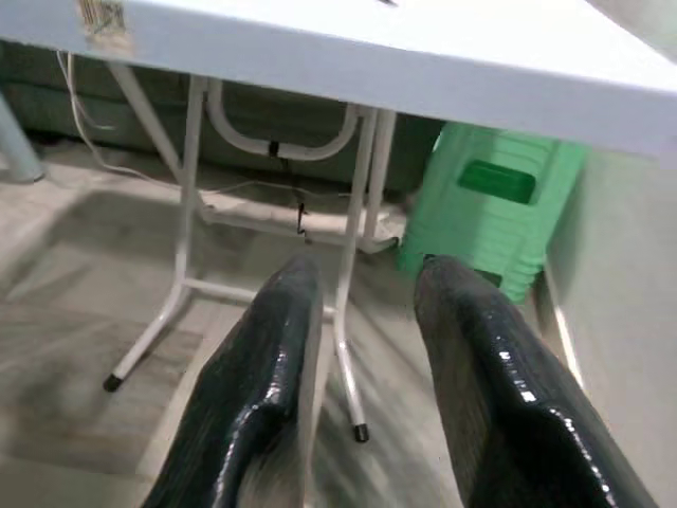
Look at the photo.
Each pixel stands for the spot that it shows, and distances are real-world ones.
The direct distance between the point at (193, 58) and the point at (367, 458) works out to 76.1 centimeters.
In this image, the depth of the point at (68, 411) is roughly 82.5 centimeters.
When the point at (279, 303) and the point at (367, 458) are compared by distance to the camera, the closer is the point at (279, 303).
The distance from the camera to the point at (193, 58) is 26.4 centimeters.
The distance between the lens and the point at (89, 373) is 86.1 centimeters.
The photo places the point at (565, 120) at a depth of 25.8 centimeters.
